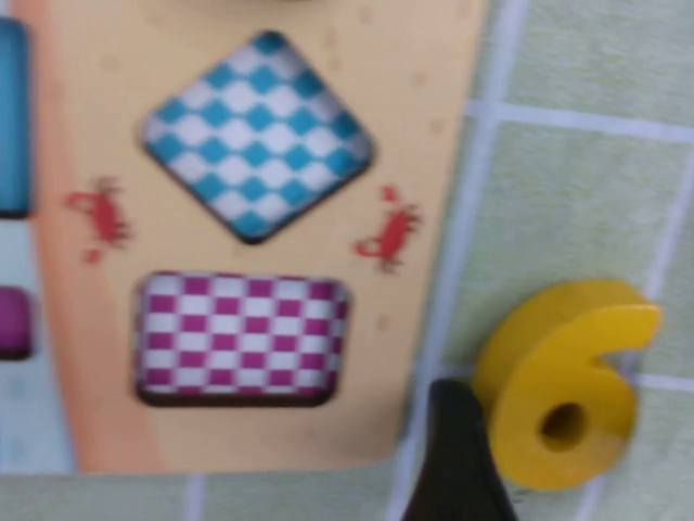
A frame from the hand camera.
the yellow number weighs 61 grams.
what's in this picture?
a board with a blue-checked diamond, a purple-checked rectangle and little red crabs on it, next to a yellow number 6 on a pale green surface with white lines, with a black gripper finger at the bottom.
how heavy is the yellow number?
the yellow number weighs 61 grams.
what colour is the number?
yellow
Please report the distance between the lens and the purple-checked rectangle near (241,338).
Around 113mm
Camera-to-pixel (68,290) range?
Around 101mm
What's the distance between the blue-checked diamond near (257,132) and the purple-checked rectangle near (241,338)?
Around 35mm
